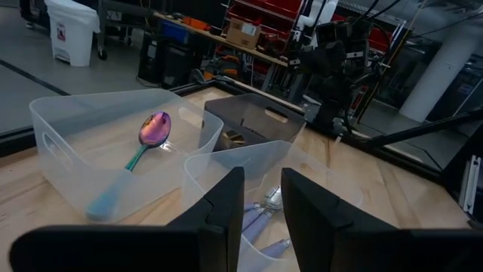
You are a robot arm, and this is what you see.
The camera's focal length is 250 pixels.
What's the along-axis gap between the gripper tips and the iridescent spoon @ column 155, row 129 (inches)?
approximately 10.2 inches

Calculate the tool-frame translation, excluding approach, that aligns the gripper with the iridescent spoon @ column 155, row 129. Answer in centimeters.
14.7 centimeters to the left, then 6.0 centimeters down

